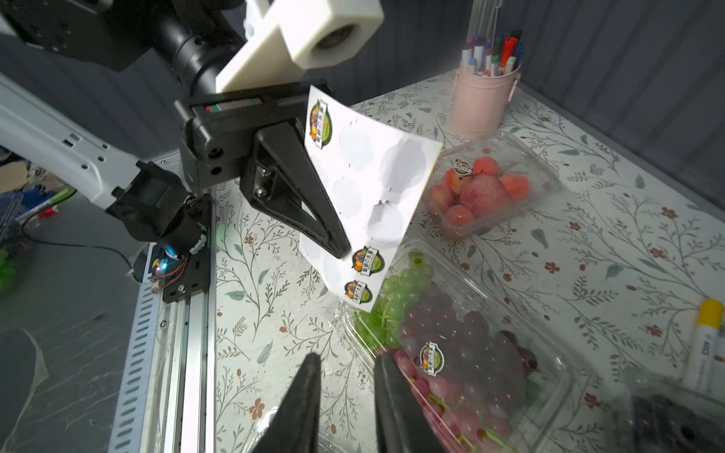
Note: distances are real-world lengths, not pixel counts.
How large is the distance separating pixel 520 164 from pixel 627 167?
0.170 m

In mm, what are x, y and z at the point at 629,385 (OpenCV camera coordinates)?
(289, 158, 264)

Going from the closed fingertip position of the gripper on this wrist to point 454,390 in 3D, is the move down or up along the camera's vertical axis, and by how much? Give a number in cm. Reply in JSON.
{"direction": "down", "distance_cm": 9.8}

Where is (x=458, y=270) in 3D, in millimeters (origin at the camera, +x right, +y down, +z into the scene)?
(149, 63, 353)

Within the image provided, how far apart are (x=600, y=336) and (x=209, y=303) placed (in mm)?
513

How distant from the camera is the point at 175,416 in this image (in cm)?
30.9

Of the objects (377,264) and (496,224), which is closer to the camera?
(377,264)

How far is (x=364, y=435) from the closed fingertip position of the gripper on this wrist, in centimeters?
24.1

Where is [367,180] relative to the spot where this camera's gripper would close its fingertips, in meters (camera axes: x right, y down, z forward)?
(0.007, -0.070, 0.029)

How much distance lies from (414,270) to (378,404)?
259 millimetres

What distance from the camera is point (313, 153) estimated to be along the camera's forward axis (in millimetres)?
145

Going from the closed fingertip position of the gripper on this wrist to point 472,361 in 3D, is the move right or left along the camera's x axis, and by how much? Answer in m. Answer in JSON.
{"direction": "right", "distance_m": 0.117}

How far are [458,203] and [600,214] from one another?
0.216 metres

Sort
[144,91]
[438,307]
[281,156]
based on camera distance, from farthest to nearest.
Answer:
[144,91], [438,307], [281,156]

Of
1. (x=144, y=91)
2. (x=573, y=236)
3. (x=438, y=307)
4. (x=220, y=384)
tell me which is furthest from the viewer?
(x=144, y=91)

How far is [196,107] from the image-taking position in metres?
0.126

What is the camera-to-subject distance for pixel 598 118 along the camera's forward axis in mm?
490

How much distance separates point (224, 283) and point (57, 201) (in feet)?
1.663

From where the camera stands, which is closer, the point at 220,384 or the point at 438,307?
the point at 438,307

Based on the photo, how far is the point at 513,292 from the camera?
33.1cm

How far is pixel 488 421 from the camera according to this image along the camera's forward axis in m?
0.228

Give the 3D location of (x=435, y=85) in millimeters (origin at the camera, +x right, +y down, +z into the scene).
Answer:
(210, -319, 633)

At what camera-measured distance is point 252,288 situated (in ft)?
1.287

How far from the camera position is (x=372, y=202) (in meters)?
0.128

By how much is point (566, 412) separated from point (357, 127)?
34.2 centimetres

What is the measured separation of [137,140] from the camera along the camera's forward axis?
60.8cm
